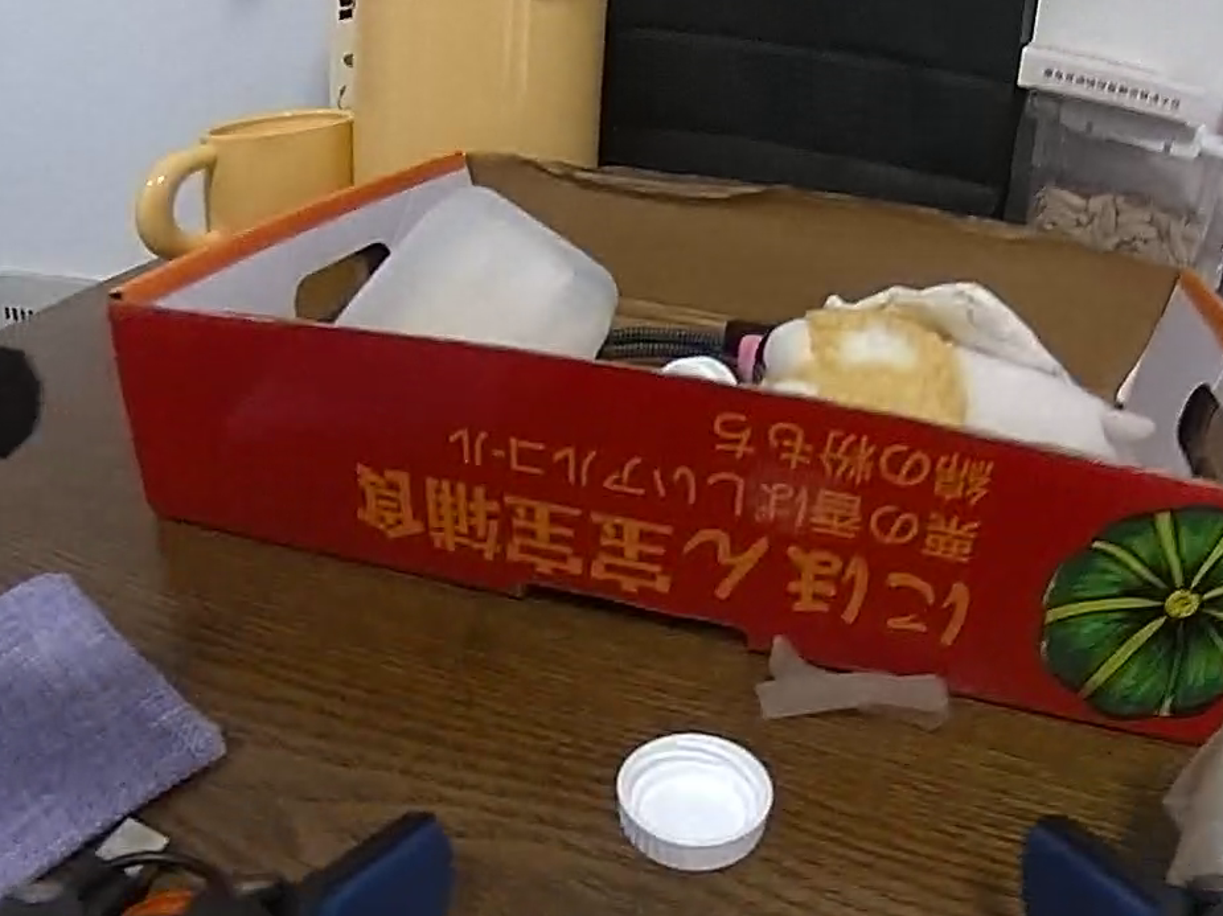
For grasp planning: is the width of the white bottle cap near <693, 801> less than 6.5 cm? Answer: yes
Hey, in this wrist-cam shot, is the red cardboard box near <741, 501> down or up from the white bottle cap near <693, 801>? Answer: up
